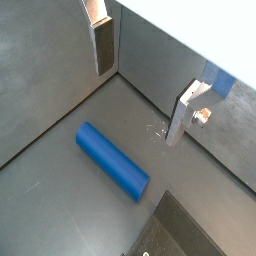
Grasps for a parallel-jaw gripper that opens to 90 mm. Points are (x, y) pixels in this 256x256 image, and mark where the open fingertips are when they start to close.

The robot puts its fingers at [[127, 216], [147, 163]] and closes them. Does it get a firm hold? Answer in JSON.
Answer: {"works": false, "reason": "off_balance"}

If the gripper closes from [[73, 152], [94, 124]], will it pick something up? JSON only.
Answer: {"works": false, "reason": "off_balance"}

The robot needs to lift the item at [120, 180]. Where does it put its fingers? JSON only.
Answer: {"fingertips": [[95, 175], [127, 155]]}

